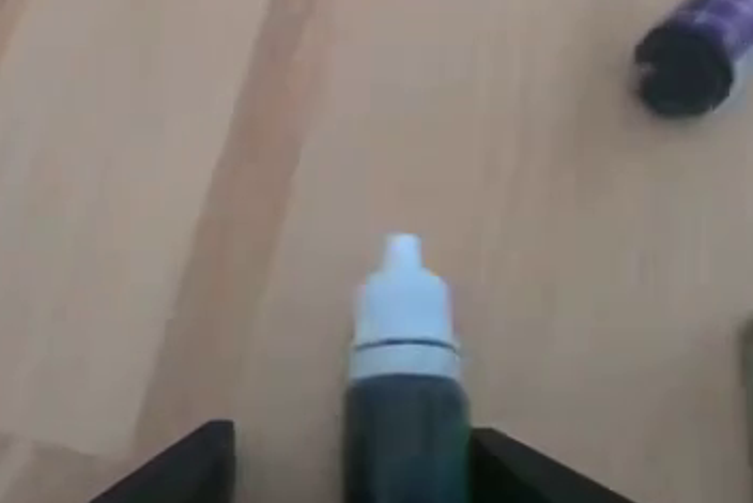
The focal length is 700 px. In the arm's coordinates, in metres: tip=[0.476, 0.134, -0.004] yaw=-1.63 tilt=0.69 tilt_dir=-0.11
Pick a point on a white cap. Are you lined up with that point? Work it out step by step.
White cap: pixel (405, 315)
Where the gripper would land if it went straight down: (364, 449)
Offset right in the picture ≈ 0.005 m
Offset up in the picture ≈ 0.018 m
Picture right, in the arm's axes = (cos(yaw), sin(yaw)) = (cos(-1.63), sin(-1.63)) = (-0.059, -0.998)
Picture up, in the arm's axes = (-sin(yaw), cos(yaw)) = (0.998, -0.059)
Move = offset right × picture right + offset up × picture up = 0.005 × (-0.059, -0.998) + 0.018 × (0.998, -0.059) = (0.018, -0.006) m
New position = tip + move = (0.476, 0.134) + (0.018, -0.006) = (0.494, 0.128) m
Distance to move = √(0.018² + (-0.006)²) = 0.019 m
Lined up (within 0.02 m)? 0.019 < 0.02, so yes
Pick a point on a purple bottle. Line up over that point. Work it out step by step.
Purple bottle: pixel (719, 31)
Where the gripper would land if it went straight down: (364, 449)
Offset right in the picture ≈ 0.062 m
Offset up in the picture ≈ 0.071 m
Picture right, in the arm's axes = (cos(yaw), sin(yaw)) = (cos(-1.63), sin(-1.63)) = (-0.059, -0.998)
Picture up, in the arm's axes = (-sin(yaw), cos(yaw)) = (0.998, -0.059)
Move = offset right × picture right + offset up × picture up = 0.062 × (-0.059, -0.998) + 0.071 × (0.998, -0.059) = (0.067, -0.066) m
New position = tip + move = (0.476, 0.134) + (0.067, -0.066) = (0.543, 0.068) m
Distance to move = √(0.067² + (-0.066)²) = 0.094 m
Lined up to begin with (within 0.02 m)? 0.094 ≥ 0.02, so no
